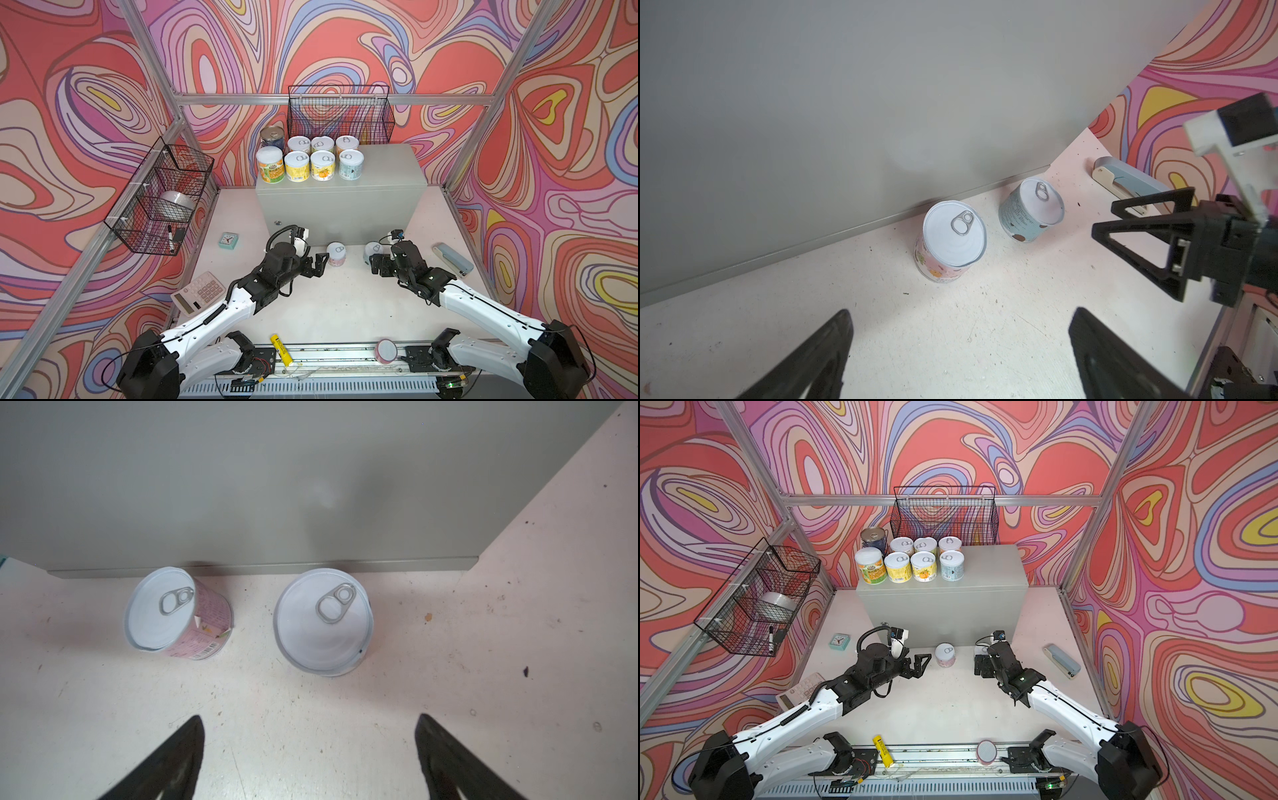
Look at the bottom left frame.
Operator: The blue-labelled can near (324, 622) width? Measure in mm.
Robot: 75 mm
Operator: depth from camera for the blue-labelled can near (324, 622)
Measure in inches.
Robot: 6.5 in
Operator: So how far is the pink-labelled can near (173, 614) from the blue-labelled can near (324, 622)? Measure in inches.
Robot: 5.2 in
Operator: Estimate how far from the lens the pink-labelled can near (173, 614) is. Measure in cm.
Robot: 19.4 cm
